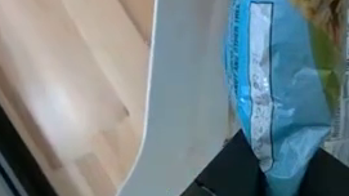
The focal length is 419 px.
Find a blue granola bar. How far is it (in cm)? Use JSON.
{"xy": [286, 31], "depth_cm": 7.5}
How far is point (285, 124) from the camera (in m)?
0.077
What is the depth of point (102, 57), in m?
0.264
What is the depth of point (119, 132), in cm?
27.6
